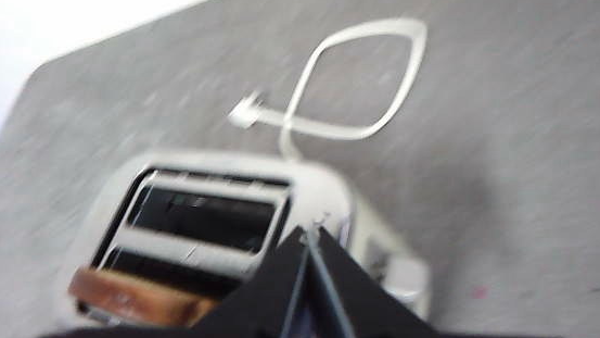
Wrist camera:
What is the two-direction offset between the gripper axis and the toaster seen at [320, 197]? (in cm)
right 0.2, down 7.3
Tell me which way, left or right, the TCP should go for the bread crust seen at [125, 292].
left
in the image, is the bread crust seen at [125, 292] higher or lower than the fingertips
lower
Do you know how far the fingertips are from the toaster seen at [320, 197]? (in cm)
17.6
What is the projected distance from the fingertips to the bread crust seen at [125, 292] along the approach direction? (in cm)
13.9
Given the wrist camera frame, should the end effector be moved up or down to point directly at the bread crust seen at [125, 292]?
down
